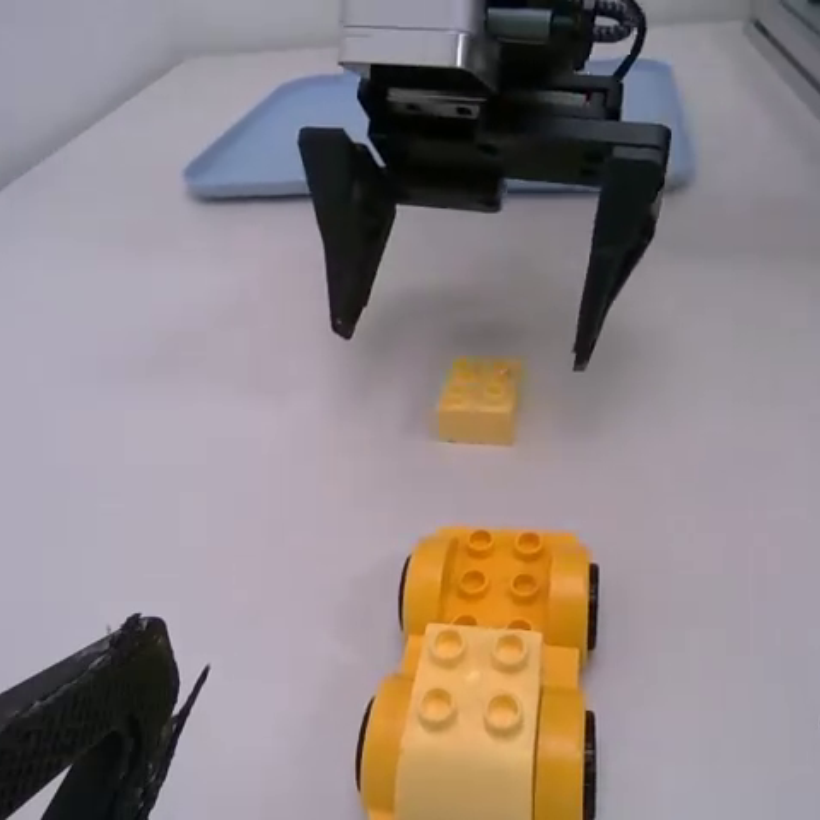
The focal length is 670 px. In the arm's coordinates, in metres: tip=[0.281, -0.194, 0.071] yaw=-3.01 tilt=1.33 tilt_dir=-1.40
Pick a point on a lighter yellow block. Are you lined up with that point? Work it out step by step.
Lighter yellow block: pixel (470, 726)
Going straight down, the gripper lands: below the picture
Offset right in the picture: about -0.015 m
Offset up in the picture: about 0.023 m
Picture right, in the arm's axes = (cos(yaw), sin(yaw)) = (cos(-3.01), sin(-3.01)) = (-0.991, -0.131)
Picture up, in the arm's axes = (-sin(yaw), cos(yaw)) = (0.131, -0.991)
Move = offset right * picture right + offset up * picture up = -0.015 * (-0.991, -0.131) + 0.023 * (0.131, -0.991) = (0.018, -0.021) m
New position = tip + move = (0.281, -0.194) + (0.018, -0.021) = (0.299, -0.215) m
Length of the move = sqrt(0.018^2 + (-0.021)^2) = 0.028 m
Lined up (within 0.02 m)? 0.028 >= 0.02, so no
